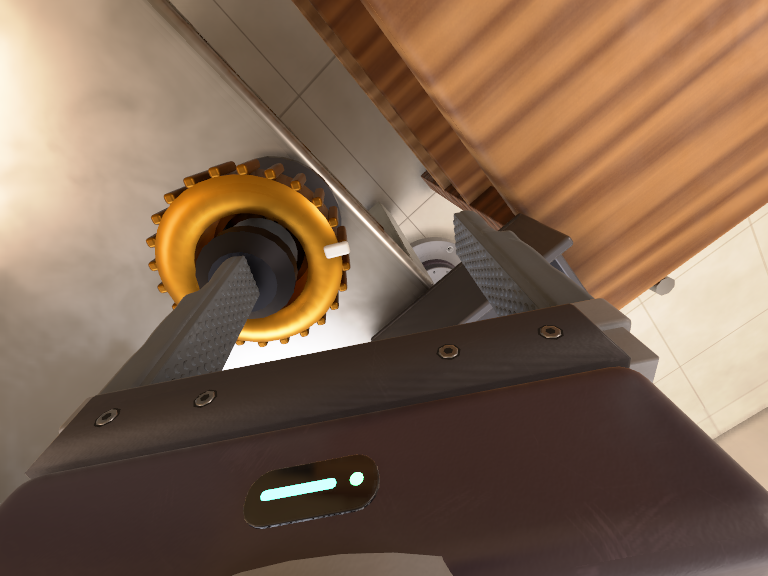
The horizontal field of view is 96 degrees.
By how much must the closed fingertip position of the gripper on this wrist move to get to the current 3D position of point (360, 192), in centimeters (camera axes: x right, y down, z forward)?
(-6.2, -30.0, 96.3)

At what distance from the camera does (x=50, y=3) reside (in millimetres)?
231

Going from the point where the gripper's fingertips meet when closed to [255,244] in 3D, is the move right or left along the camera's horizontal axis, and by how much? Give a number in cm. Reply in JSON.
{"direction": "left", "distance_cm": 5.2}

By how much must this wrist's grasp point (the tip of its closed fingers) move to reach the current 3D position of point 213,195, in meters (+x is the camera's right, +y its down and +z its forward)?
(-0.075, -0.032, 0.001)

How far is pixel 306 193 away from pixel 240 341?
10.7 centimetres

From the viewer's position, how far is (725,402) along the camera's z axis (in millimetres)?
1849

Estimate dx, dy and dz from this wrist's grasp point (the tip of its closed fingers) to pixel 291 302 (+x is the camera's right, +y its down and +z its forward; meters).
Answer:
(-0.044, 0.027, 0.040)

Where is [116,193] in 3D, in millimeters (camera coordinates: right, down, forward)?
(-221, -78, 285)

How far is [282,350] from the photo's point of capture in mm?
368

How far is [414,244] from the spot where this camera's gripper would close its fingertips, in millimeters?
1048

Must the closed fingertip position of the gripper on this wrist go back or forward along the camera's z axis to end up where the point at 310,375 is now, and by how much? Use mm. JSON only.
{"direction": "back", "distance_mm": 113}

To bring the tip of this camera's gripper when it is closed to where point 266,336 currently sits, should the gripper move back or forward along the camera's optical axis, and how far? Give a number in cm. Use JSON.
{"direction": "forward", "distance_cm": 4.2}

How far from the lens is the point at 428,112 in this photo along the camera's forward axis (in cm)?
64.0

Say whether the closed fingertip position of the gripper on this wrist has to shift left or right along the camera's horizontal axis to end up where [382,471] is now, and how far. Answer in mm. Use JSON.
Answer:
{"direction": "right", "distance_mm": 16}

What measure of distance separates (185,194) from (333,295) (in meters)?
0.100

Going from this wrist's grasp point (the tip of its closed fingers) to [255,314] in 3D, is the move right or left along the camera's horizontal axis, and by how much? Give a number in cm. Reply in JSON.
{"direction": "left", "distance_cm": 5.8}

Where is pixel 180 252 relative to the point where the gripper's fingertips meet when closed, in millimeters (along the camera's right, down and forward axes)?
(-99, -2, 12)

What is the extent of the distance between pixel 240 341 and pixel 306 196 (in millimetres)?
106

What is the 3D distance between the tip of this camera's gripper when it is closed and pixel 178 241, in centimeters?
10.0

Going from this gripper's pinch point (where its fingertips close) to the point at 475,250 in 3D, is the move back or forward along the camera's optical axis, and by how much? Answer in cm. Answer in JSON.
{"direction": "back", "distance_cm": 3.6}
